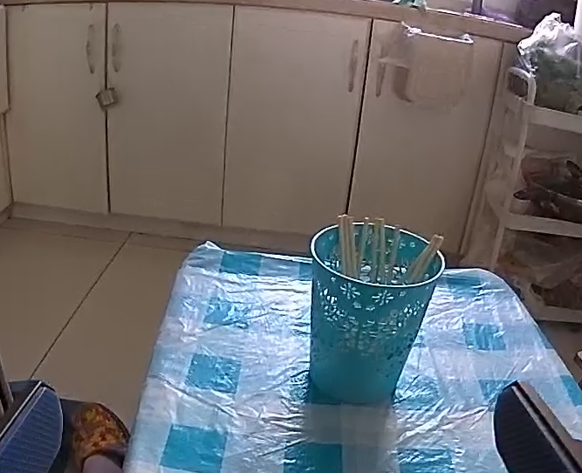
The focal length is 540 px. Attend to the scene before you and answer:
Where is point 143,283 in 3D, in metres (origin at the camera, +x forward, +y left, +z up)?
(1.473, 0.416, -0.132)

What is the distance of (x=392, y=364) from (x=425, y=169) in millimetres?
1064

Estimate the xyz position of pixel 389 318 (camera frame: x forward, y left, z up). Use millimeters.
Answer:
(491, -92, -76)

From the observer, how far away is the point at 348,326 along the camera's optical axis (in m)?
0.501

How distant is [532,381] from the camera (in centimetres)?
58.8

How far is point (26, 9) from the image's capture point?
135.9 cm

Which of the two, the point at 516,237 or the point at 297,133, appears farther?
the point at 297,133

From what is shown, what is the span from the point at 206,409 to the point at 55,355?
0.802 m

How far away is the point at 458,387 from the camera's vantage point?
584 mm

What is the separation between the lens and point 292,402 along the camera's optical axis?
0.543 m

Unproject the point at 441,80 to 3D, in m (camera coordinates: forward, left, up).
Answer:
(1.276, -0.380, 0.391)

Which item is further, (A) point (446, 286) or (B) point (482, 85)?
(B) point (482, 85)

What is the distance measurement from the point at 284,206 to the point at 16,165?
2.940 feet

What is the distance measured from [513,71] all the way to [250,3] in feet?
2.344

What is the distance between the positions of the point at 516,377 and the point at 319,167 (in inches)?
40.42

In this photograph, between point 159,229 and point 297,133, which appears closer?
point 297,133

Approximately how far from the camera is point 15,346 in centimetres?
116.5

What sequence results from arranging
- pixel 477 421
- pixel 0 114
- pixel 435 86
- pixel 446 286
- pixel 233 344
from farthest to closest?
pixel 0 114, pixel 435 86, pixel 446 286, pixel 233 344, pixel 477 421

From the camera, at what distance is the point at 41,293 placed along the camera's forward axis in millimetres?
1366

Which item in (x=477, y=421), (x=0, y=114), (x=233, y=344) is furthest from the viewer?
(x=0, y=114)

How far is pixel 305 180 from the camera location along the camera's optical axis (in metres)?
1.559

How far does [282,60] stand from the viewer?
1.404 meters

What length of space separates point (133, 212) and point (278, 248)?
1.568 ft
